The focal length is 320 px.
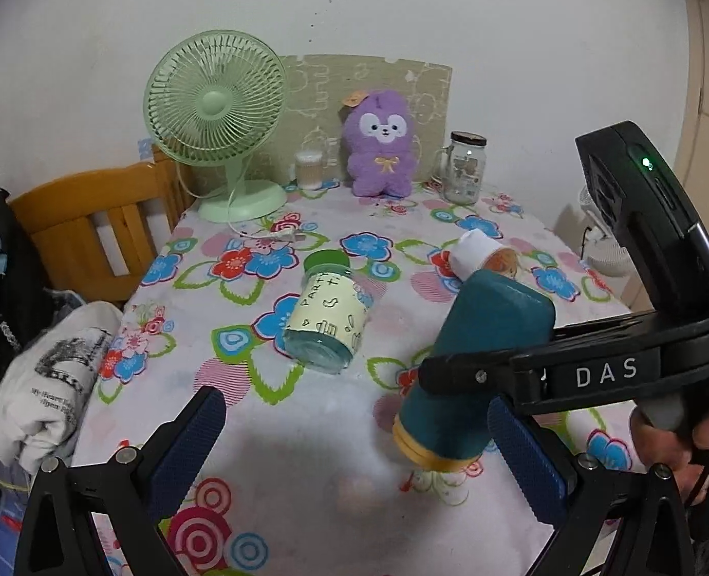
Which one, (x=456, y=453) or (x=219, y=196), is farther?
(x=219, y=196)

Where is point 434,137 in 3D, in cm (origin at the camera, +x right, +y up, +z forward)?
(18.0, 33.9, 64.0)

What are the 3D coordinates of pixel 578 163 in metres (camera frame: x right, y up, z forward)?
(0.666, 0.377, 0.713)

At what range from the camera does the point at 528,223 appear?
1.814 feet

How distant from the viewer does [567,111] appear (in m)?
0.612

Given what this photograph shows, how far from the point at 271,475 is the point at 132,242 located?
68.1cm

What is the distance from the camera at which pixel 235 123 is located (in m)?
0.381

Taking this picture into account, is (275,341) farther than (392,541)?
Yes

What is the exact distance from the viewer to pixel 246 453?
0.679 feet

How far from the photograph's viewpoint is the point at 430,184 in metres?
0.682

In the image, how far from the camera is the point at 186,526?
15.2cm

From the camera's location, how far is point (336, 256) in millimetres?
341

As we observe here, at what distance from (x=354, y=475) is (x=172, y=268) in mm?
366

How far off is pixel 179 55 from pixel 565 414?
62.5cm

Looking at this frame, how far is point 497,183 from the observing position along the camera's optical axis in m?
0.731

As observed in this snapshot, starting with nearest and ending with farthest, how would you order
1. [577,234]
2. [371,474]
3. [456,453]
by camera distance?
1. [456,453]
2. [371,474]
3. [577,234]

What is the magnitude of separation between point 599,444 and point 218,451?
33.5cm

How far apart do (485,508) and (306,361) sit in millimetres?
195

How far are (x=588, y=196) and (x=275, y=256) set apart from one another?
2.597 feet

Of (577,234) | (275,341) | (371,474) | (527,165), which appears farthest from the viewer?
(577,234)

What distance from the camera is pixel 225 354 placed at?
28.4 cm

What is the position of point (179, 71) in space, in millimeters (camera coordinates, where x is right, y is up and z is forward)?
(-241, 302, 311)

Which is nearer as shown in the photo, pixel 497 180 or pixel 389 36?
pixel 389 36
